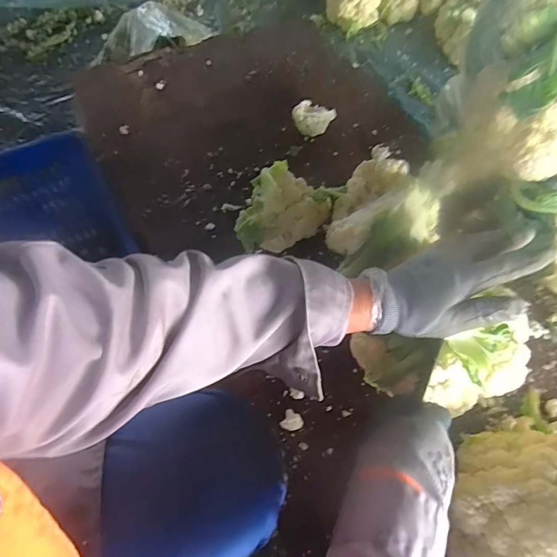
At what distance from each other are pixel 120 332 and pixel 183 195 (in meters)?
0.424

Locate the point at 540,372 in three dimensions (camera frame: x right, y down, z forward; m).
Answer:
(0.341, 0.123, 0.532)

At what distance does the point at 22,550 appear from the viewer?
0.560 ft

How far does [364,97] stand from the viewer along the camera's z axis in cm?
72.9

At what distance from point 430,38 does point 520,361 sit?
1134mm

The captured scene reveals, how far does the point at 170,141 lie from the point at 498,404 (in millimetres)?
623

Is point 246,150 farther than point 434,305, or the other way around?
point 246,150

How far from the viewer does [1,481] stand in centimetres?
17.1

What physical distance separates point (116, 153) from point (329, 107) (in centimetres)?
36.4

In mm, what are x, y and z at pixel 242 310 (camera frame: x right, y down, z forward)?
(-29, 25, 329)

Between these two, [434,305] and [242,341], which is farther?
[434,305]

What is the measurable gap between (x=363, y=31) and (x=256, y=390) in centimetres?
116.1

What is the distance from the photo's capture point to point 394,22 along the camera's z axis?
4.062 ft

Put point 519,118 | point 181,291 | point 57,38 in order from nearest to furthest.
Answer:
1. point 181,291
2. point 519,118
3. point 57,38

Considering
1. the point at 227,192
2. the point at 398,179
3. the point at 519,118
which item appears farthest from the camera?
the point at 227,192

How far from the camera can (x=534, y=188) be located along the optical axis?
0.488 m

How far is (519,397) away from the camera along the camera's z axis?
0.512 m

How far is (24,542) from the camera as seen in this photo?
0.567ft

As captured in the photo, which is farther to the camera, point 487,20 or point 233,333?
point 487,20

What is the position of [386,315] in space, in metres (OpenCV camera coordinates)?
(0.102, 0.035, 0.387)

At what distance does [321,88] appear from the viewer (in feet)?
2.409

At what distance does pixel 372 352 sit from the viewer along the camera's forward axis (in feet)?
1.451

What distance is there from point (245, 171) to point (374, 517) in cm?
52.4
